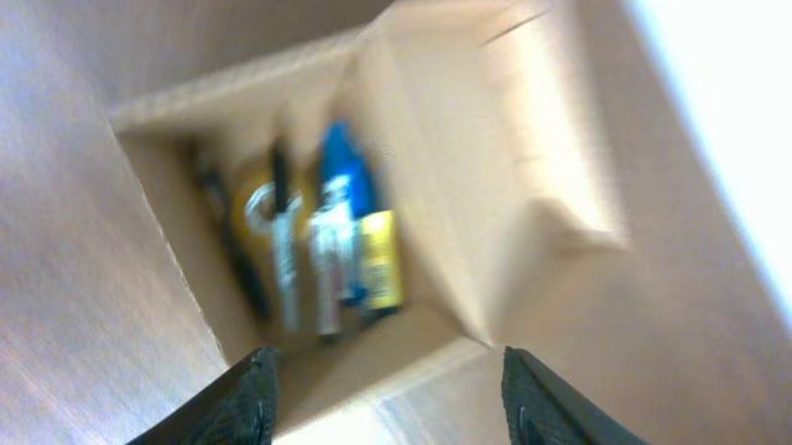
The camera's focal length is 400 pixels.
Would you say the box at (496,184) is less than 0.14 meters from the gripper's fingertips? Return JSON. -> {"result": false}
